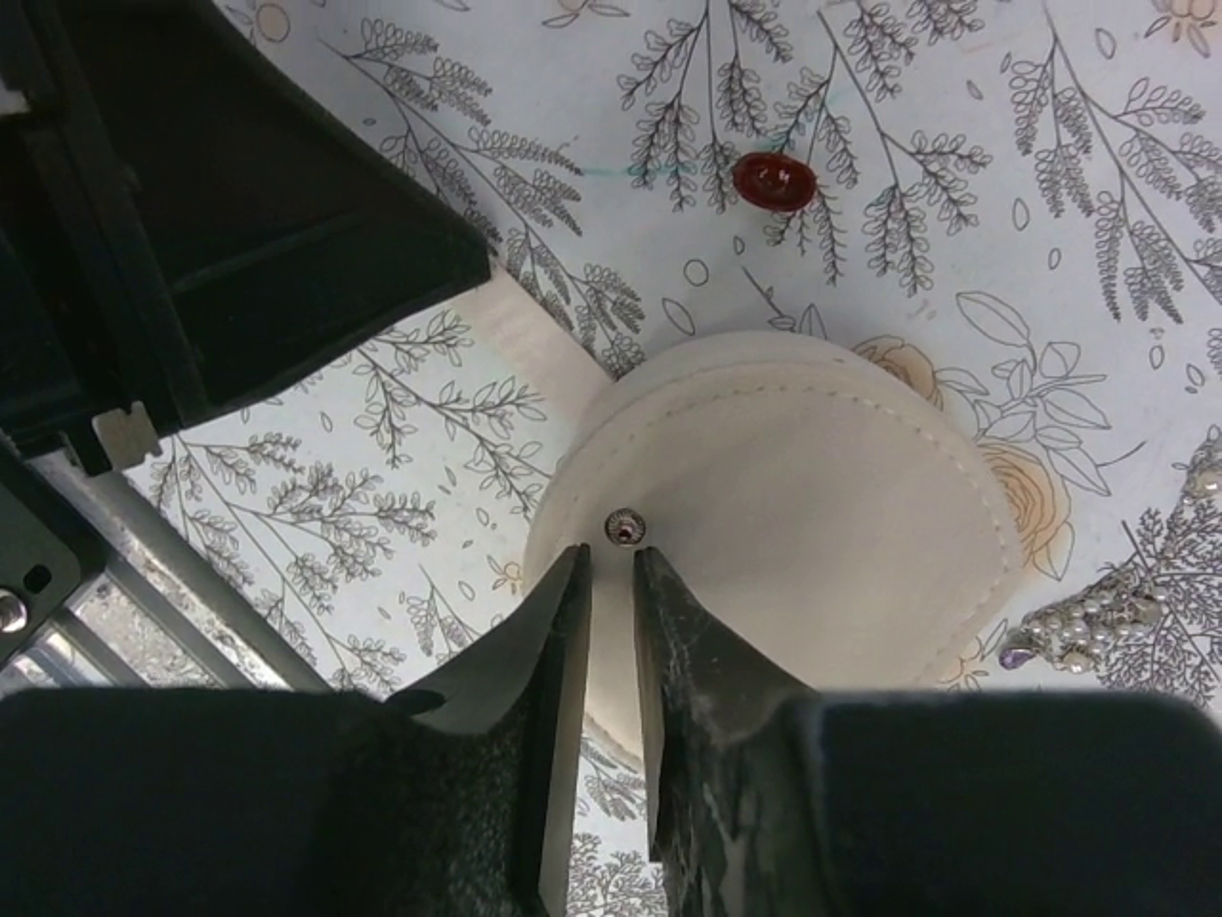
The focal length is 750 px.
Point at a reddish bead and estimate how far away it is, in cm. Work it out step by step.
Position in the image: (778, 182)
Edges: (734, 182), (816, 182)
Span in the image = 816 - 734 = 82 px
Physical span ≈ 1.8 cm
Depth = focal length · physical span / span in the image = 750 · 1.8 / 82 = 16.5 cm
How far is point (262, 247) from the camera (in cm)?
13.2
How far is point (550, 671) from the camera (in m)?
0.09
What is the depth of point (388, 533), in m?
0.21
